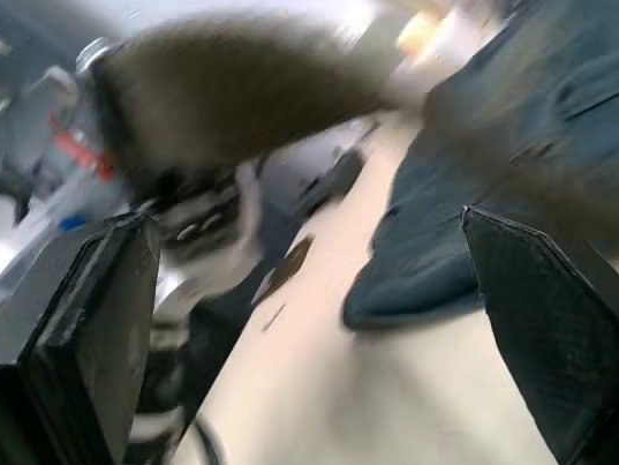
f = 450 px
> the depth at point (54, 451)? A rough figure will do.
That's 6 cm.
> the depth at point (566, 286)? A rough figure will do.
That's 7 cm.
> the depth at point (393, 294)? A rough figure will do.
That's 34 cm.
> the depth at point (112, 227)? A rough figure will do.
That's 8 cm.
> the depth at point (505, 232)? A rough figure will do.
That's 9 cm.
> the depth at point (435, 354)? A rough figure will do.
That's 28 cm.
